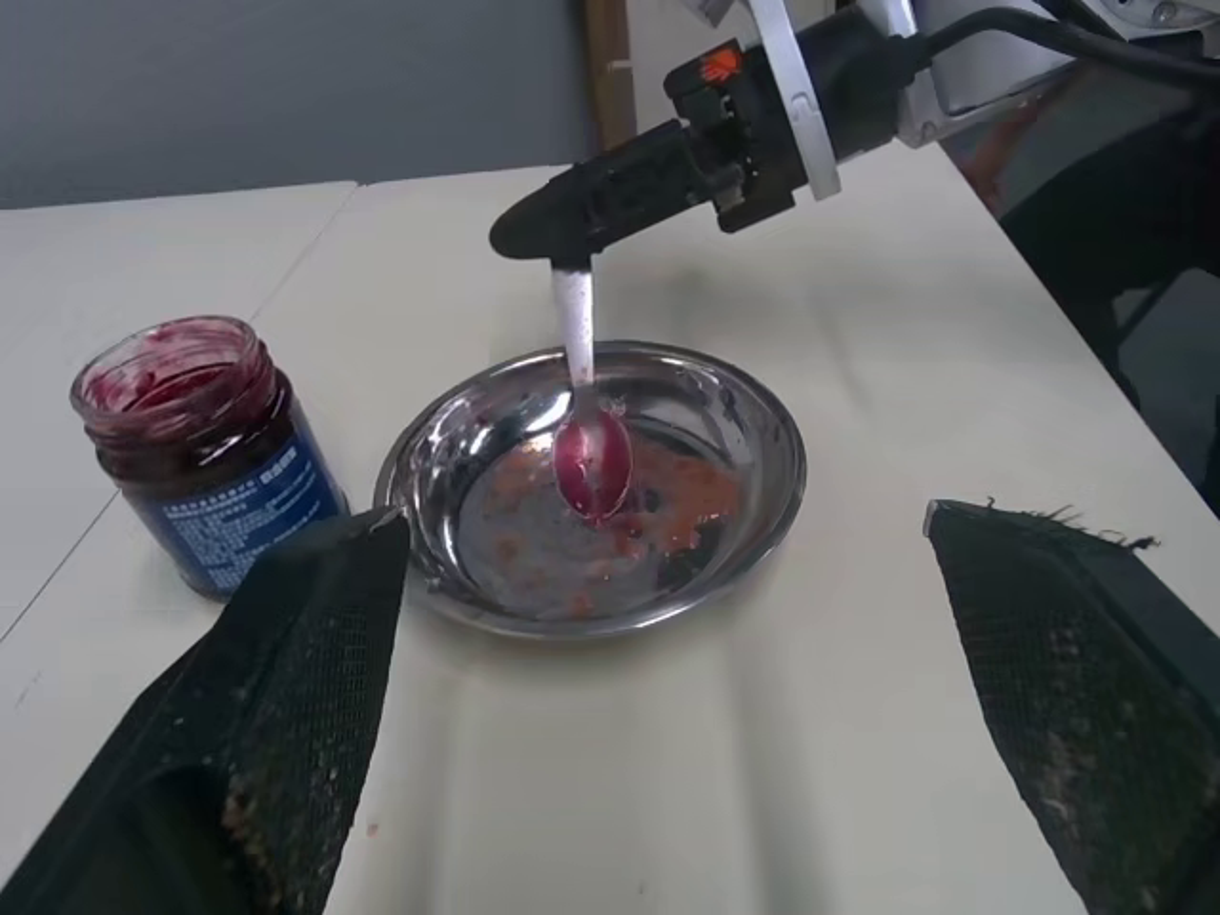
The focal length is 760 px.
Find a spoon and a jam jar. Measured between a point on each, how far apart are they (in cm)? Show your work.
Spoon: pixel (591, 452), depth ≈ 25.7 cm
Jam jar: pixel (197, 427), depth ≈ 20.8 cm
Gap in the image plane ≈ 10.8 cm
Depth gap = 25.7 - 20.8 = 4.9 cm
Distance = √(gap in the image plane² + depth gap²) = √(10.8² + 4.9²) = 11.9 cm
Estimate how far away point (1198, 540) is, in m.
0.230
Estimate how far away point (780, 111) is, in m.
0.228
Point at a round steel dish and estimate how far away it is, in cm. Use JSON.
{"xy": [509, 563], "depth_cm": 24.8}
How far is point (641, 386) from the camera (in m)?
0.288
